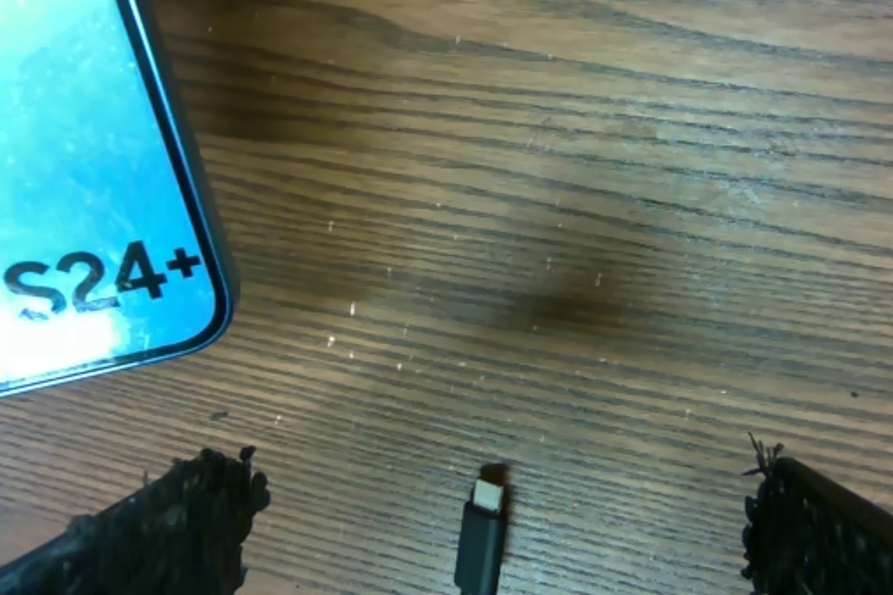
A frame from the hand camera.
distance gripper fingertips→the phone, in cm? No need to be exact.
7

